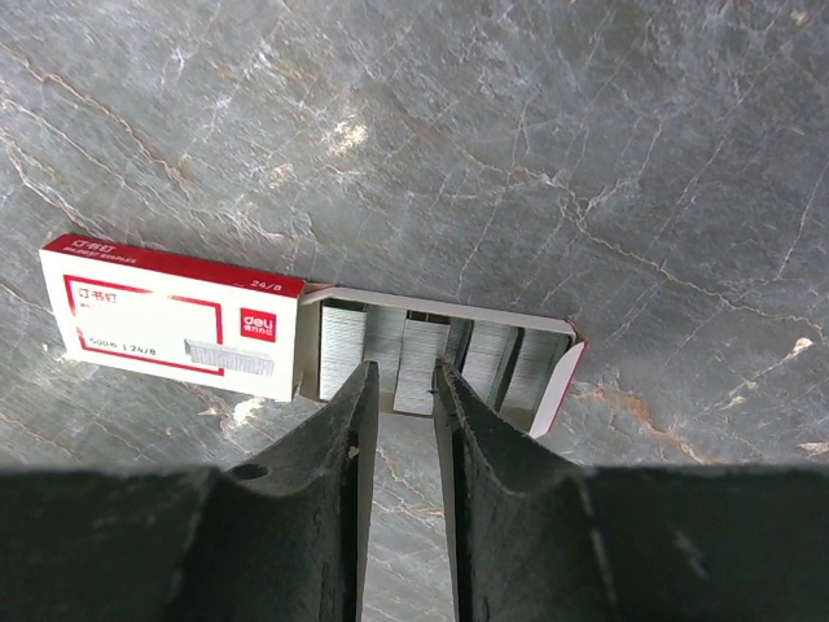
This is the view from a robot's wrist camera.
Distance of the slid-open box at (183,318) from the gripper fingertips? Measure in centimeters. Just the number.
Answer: 6
